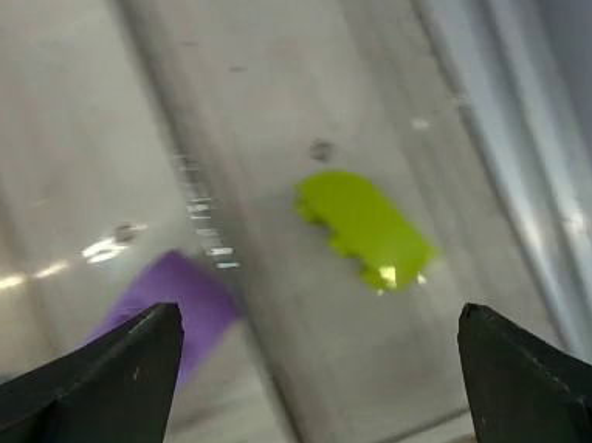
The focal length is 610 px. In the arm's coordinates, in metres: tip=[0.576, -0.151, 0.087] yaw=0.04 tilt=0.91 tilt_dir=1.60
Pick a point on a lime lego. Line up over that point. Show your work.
Lime lego: at (361, 226)
Spot straight below the gripper: (319, 299)
Offset right in the image ≈ 0.014 m
Offset up in the image ≈ 0.024 m
Image right, in the arm's axes = (cos(yaw), sin(yaw)) = (cos(0.04), sin(0.04)) = (0.999, 0.040)
Image up, in the arm's axes = (-sin(yaw), cos(yaw)) = (-0.040, 0.999)
Move = offset right × image right + offset up × image up = 0.014 × (0.999, 0.040) + 0.024 × (-0.040, 0.999) = (0.013, 0.025) m
Goal = tip + move = (0.576, -0.151) + (0.013, 0.025) = (0.589, -0.126) m
Distance to move = √(0.013² + 0.025²) = 0.028 m
Lined up already (within 0.02 m)? 0.028 ≥ 0.02, so no
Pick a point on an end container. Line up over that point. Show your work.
End container: at (292, 17)
Spot straight below the gripper: (319, 299)
Offset right in the image ≈ -0.010 m
Offset up in the image ≈ 0.105 m
Image right, in the arm's axes = (cos(yaw), sin(yaw)) = (cos(0.04), sin(0.04)) = (0.999, 0.040)
Image up, in the arm's axes = (-sin(yaw), cos(yaw)) = (-0.040, 0.999)
Move = offset right × image right + offset up × image up = -0.010 × (0.999, 0.040) + 0.105 × (-0.040, 0.999) = (-0.014, 0.104) m
Goal = tip + move = (0.576, -0.151) + (-0.014, 0.104) = (0.562, -0.047) m
Distance to move = √((-0.014)² + 0.104²) = 0.105 m
Lined up already (within 0.02 m)? 0.105 ≥ 0.02, so no
